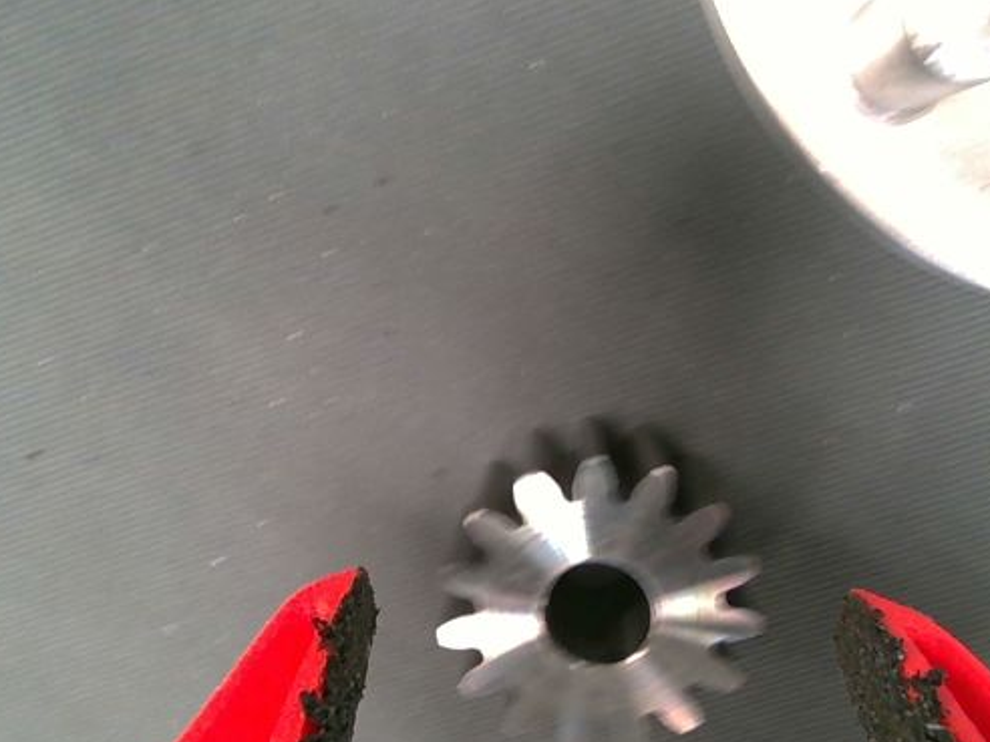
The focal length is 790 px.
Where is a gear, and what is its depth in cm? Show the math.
Pixel: (564, 588)
Opposite edges: (446, 584), (758, 631)
Apparent size = √((758 - 446)² + (631 - 584)²) = 316 px
Real size ≈ 4.6 cm
Distance from the camera = focal length · real size / apparent size = 790 · 4.6 / 316 = 11.5 cm
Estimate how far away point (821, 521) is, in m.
0.123
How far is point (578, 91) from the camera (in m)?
0.110
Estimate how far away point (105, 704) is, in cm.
13.4
